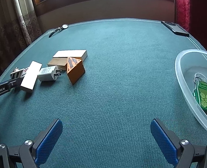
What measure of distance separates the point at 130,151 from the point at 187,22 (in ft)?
1.879

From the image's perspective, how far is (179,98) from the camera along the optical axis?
0.496ft

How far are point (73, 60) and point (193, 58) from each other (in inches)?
10.57

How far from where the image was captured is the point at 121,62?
229 millimetres

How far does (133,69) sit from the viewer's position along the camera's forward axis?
211mm

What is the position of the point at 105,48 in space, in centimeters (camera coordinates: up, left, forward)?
(9.4, -0.6, 28.0)

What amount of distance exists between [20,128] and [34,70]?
14.3 centimetres

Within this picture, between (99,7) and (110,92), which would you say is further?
(99,7)

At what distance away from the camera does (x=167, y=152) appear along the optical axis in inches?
2.50

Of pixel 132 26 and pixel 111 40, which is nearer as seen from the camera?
pixel 111 40

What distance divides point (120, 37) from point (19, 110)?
0.334 m

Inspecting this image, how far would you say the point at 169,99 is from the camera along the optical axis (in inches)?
6.04

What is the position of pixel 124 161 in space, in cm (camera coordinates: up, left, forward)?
(-9.2, -2.4, 10.6)

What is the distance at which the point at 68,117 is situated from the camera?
15.8cm

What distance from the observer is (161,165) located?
3.63 inches

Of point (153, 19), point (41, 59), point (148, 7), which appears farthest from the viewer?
point (153, 19)

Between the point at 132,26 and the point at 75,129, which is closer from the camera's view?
the point at 75,129

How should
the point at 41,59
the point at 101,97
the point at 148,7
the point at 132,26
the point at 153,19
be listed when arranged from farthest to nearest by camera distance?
the point at 153,19 > the point at 148,7 > the point at 132,26 > the point at 41,59 > the point at 101,97

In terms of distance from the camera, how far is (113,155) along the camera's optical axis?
0.373 feet

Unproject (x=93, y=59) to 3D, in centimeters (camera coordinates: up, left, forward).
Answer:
(5.8, 2.3, 25.2)

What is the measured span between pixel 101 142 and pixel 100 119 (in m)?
0.033

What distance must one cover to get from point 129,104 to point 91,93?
0.065m

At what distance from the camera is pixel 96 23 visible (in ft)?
1.550
